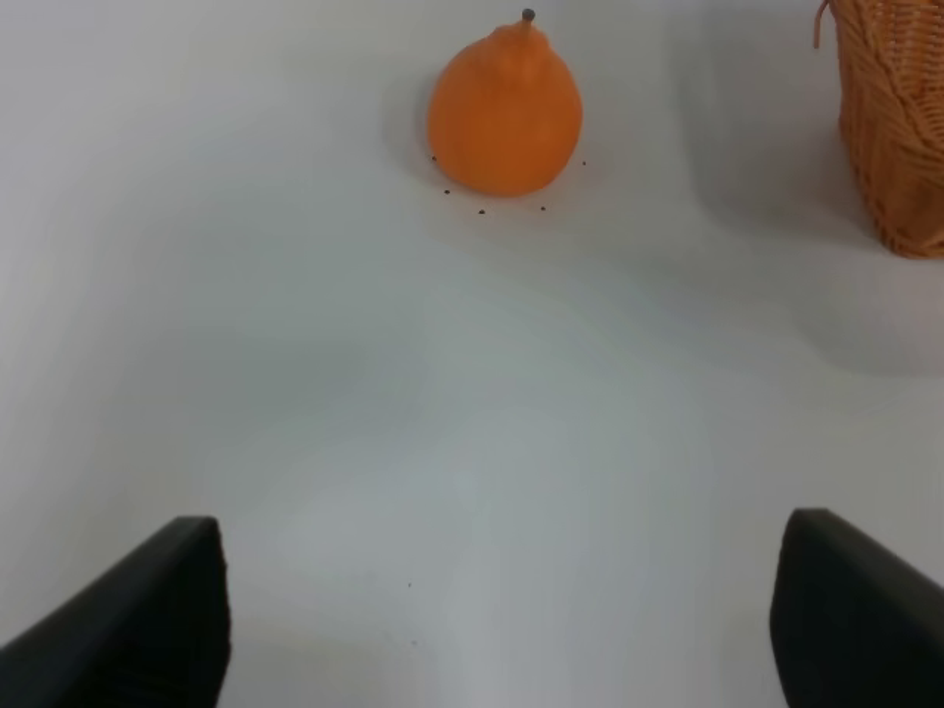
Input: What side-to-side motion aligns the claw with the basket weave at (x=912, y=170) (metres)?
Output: Right 0.197 m
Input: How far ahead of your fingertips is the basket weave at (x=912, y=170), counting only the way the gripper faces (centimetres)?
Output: 31.3 cm
